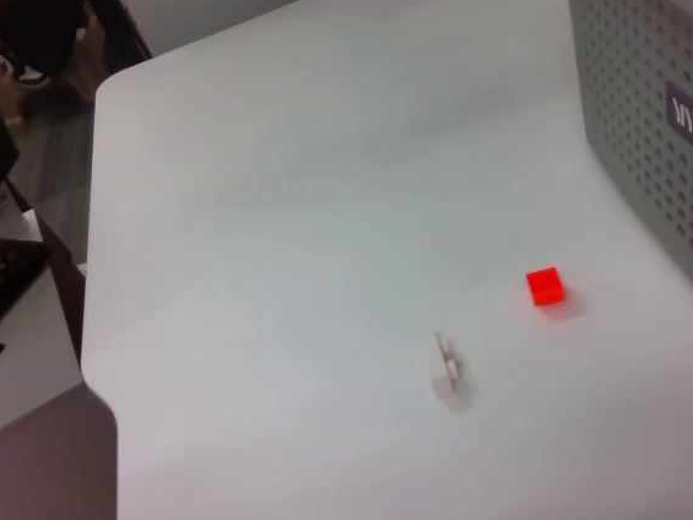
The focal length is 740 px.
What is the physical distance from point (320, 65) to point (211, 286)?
0.813 ft

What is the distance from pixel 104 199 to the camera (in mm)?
589

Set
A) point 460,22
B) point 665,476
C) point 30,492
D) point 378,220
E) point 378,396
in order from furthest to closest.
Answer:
point 30,492, point 460,22, point 378,220, point 378,396, point 665,476

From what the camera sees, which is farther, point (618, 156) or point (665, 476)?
point (618, 156)

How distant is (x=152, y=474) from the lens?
0.39 meters

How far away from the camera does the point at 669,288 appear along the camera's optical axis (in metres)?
0.37

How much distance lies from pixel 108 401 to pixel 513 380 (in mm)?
233

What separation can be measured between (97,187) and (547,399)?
41.1 cm

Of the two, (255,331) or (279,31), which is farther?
(279,31)

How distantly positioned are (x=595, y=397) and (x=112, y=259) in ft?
1.13

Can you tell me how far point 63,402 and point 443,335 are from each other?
498mm

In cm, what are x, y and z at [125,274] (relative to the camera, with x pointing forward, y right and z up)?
(51.6, -15.2, -1.0)

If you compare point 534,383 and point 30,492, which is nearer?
point 534,383

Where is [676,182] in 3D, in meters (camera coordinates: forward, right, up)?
(0.330, 0.146, 0.035)

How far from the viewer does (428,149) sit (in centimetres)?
50.6

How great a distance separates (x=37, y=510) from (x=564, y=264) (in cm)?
66.3

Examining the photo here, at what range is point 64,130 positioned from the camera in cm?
261.7

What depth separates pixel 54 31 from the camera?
7.896 ft

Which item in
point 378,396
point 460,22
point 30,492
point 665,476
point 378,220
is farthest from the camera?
point 30,492

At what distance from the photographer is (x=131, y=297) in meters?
0.50

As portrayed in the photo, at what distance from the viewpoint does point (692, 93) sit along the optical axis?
28.5cm

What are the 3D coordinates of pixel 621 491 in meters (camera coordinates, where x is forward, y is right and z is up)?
(0.309, 0.114, -0.096)

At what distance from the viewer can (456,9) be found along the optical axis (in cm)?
62.8
